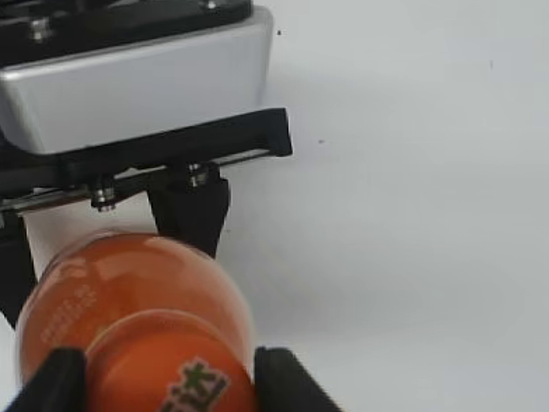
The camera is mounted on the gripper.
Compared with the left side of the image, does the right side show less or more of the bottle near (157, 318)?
less
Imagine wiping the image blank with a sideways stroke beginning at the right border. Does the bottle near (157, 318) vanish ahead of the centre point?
no
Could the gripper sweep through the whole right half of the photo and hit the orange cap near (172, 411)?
no
